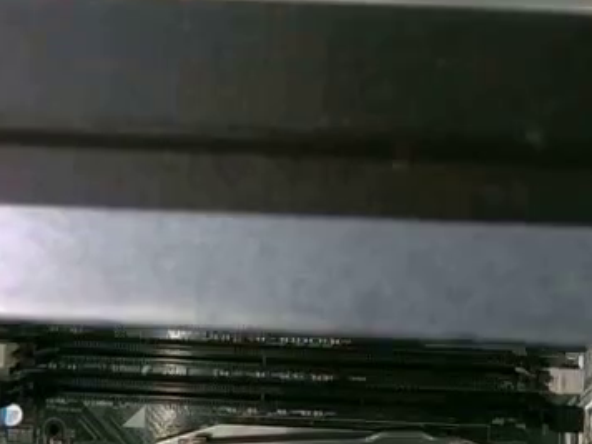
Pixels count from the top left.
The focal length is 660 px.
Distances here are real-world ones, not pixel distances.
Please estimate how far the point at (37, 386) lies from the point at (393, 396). 9.8 centimetres
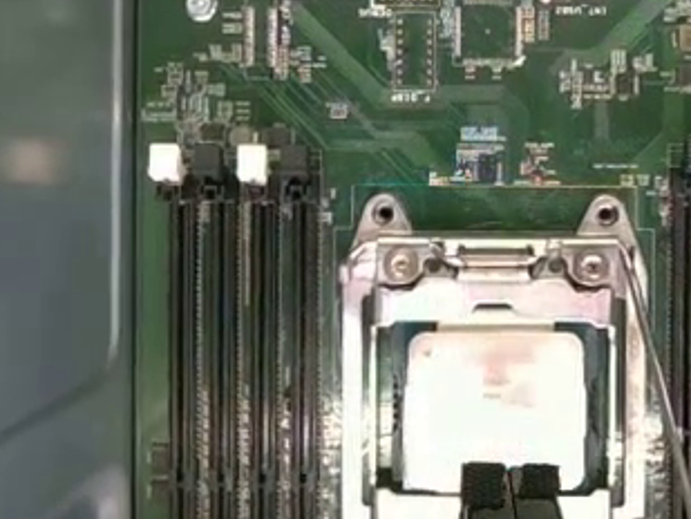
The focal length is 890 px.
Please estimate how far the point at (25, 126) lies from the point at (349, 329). 8.9 centimetres
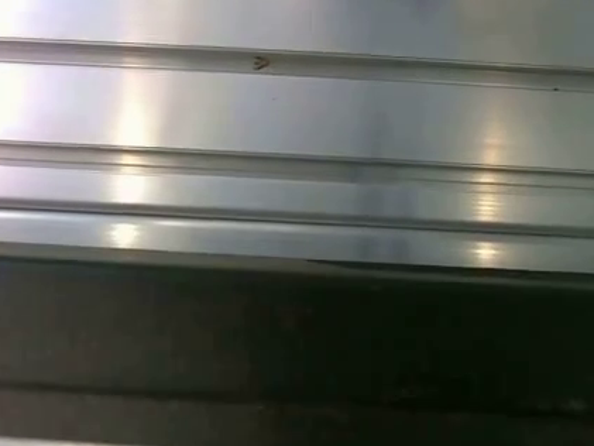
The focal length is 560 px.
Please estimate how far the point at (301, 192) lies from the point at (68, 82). 10.1 centimetres
